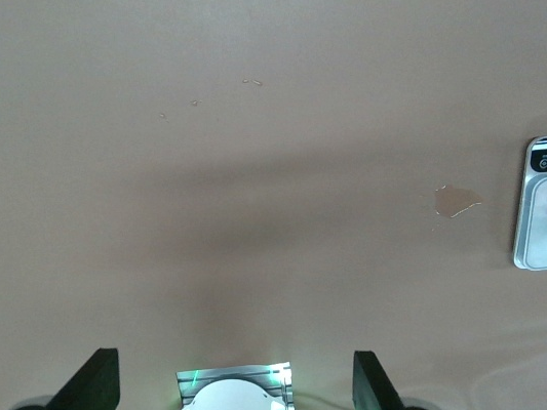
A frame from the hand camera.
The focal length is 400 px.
Of the spot at pixel (374, 401) and the spot at pixel (251, 188), the one in front from the camera's view is the spot at pixel (374, 401).
The depth of the spot at pixel (193, 32) is four hundred ninety-two millimetres.
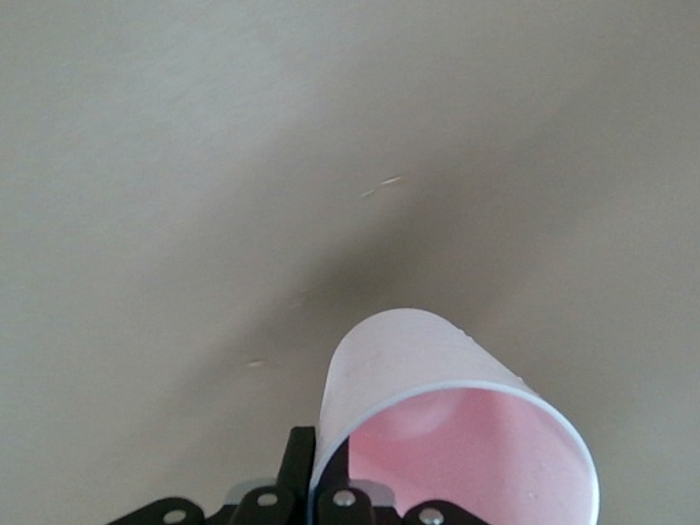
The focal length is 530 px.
Of the spot at pixel (476, 379) and the spot at pixel (205, 438), the one in front from the camera's view is the spot at pixel (476, 379).
The depth of the spot at pixel (316, 357) is three hundred eleven millimetres.
